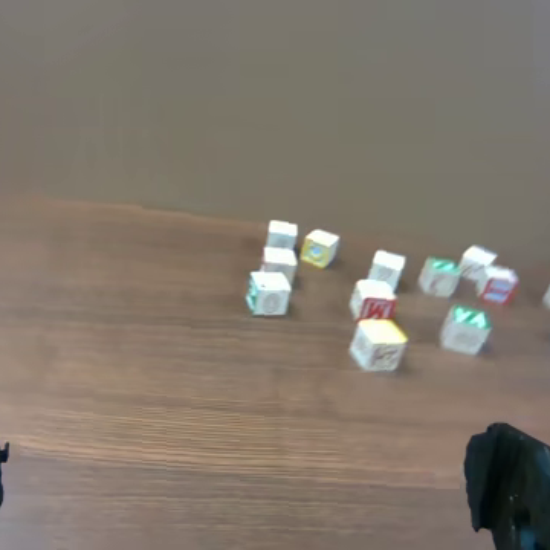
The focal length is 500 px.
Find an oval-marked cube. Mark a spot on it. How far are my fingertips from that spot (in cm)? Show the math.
Where the fingertips would meet: at (237, 452), depth ≈ 9.5 cm
Oval-marked cube: at (465, 330), depth ≈ 44.2 cm
Ahead = object depth − fingertip depth = 44.2 − 9.5 = 34.7 cm
Right of the fingertips ≈ 20.0 cm
Down from the fingertips ≈ 1.5 cm
Distance = √(ahead² + right² + down²) = √(34.7² + 20.0² + 1.5²) = 40.1 cm
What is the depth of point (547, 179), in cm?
62.1
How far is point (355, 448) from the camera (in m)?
0.329
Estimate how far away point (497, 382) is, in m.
0.418
